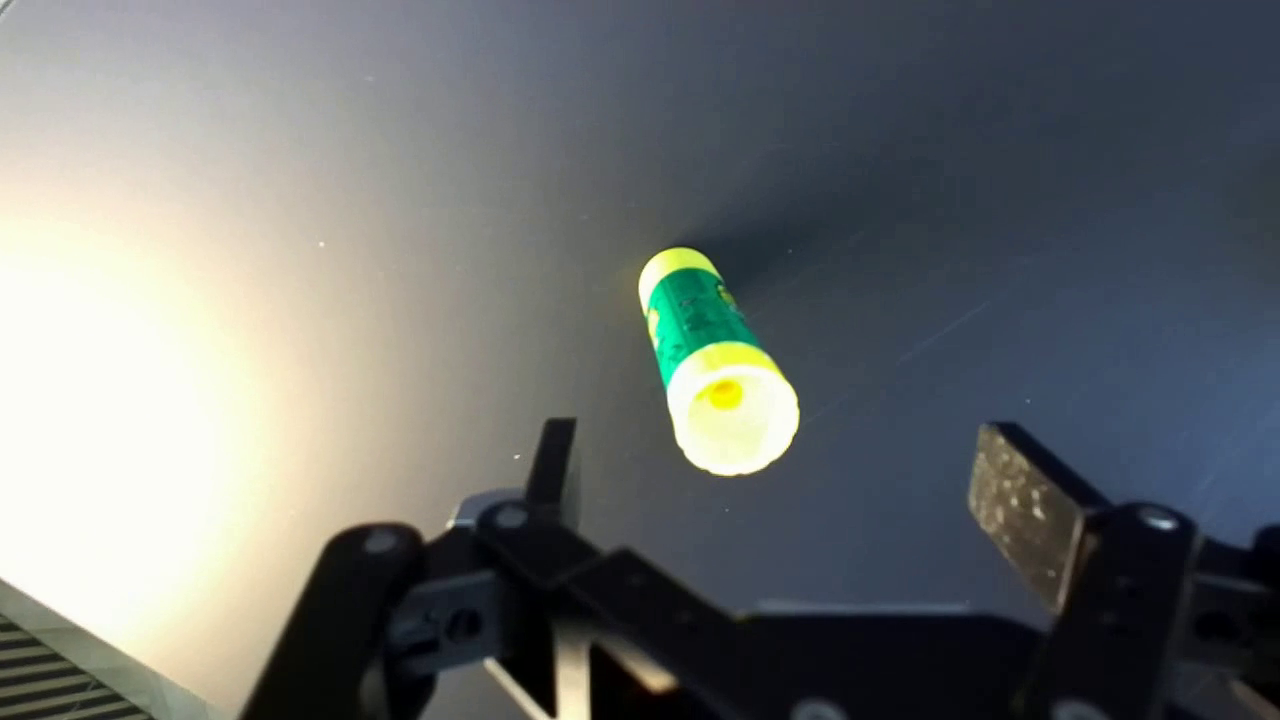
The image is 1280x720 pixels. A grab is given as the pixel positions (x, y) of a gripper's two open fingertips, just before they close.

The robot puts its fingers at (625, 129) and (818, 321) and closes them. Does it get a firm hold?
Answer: No

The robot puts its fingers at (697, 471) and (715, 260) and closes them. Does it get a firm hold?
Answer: Yes

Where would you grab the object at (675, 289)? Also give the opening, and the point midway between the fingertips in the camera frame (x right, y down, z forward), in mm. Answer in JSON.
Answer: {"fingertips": [[631, 409], [801, 334]], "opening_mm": 52, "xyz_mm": [20, 2, 208]}

